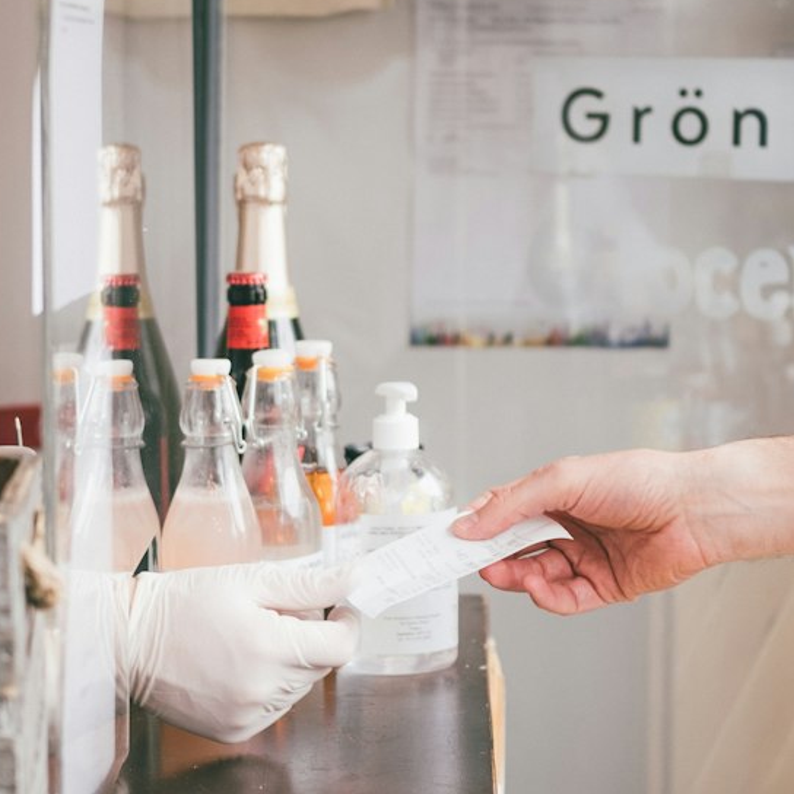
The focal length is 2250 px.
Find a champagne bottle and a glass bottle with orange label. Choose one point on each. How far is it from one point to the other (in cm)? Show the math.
Champagne bottle: pixel (133, 314), depth ≈ 128.7 cm
Glass bottle with orange label: pixel (278, 459), depth ≈ 133.8 cm
Gap across the image ≈ 11.7 cm
Depth gap = 133.8 - 128.7 = 5.1 cm
Distance = √(gap across the image² + depth gap²) = √(11.7² + 5.1²) = 12.8 cm
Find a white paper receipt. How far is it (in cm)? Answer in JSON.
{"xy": [438, 559], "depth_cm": 123.7}
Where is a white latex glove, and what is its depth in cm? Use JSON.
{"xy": [237, 642], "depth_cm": 115.5}
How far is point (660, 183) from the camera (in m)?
1.728
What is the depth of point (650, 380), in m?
1.740
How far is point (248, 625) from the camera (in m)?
1.157
